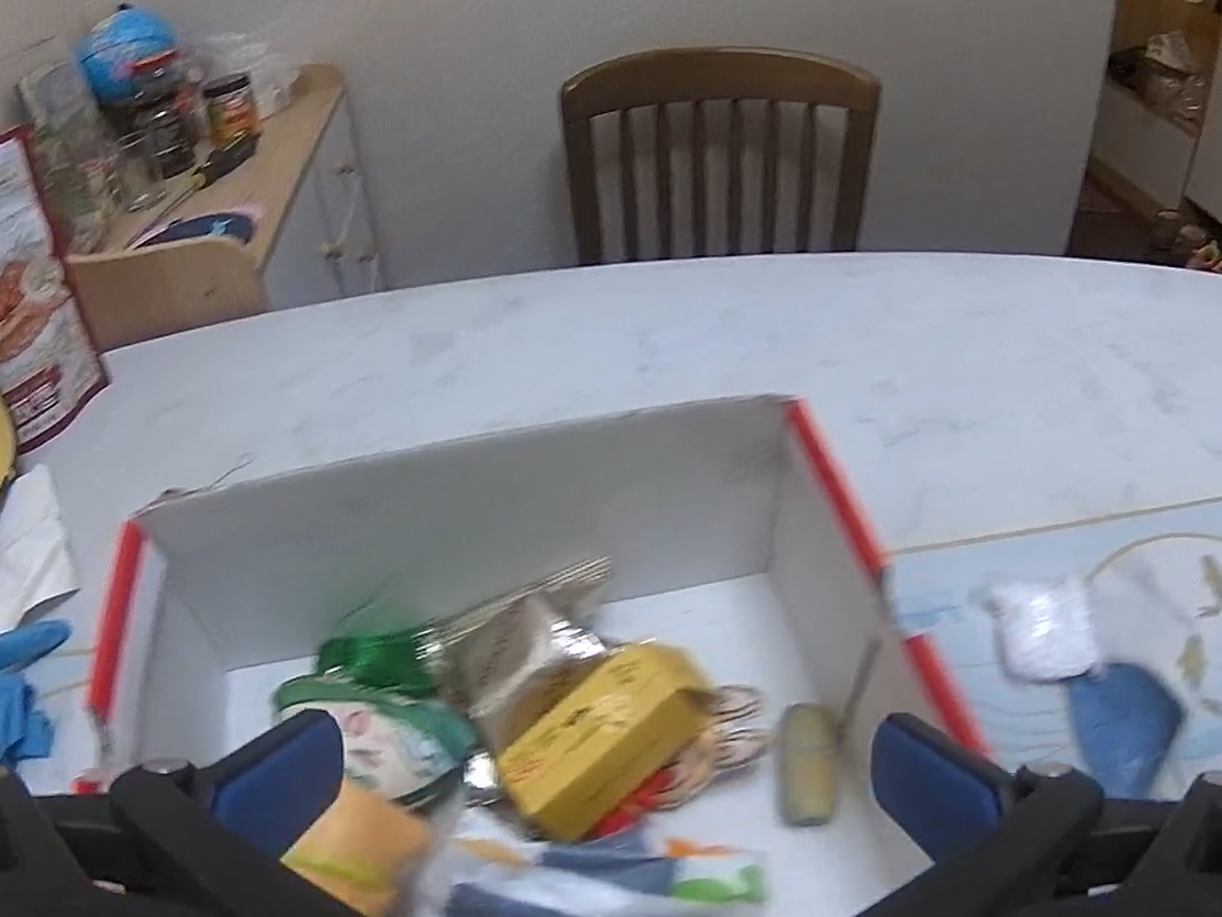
Along the image's vertical axis, the white box near (730, 529) is displaced from the yellow carton near (632, 713) in this direction: up.
The displacement taking the small white packet near (1042, 619) to the white box near (730, 529), expressed in the camera's left/right, up/down and forward/back, is 0.148 metres left, 0.042 metres up and 0.019 metres forward.
In the frame, the yellow carton near (632, 713) relative to the small white packet is on the left.
